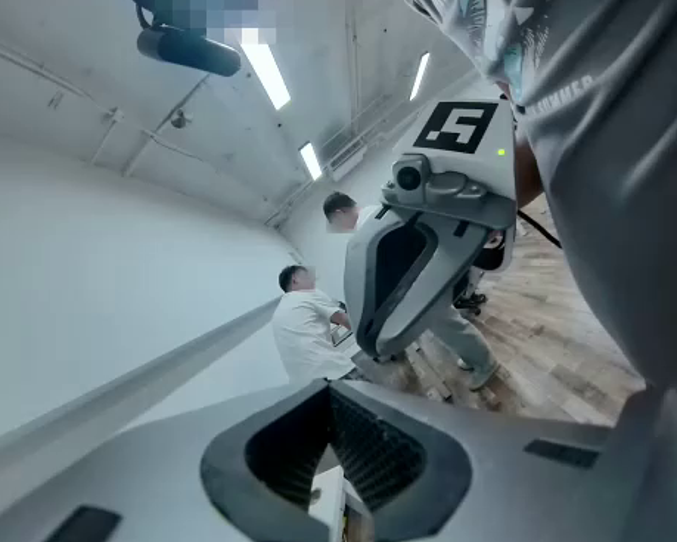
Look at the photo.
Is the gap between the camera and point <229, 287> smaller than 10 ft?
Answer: Yes.
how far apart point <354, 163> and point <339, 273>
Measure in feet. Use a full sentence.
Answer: A straight line from point <354, 163> to point <339, 273> would be 7.1 ft long.
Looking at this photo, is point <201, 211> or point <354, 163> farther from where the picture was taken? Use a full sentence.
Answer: Between point <354, 163> and point <201, 211>, the one that lies farther from the camera is point <354, 163>.
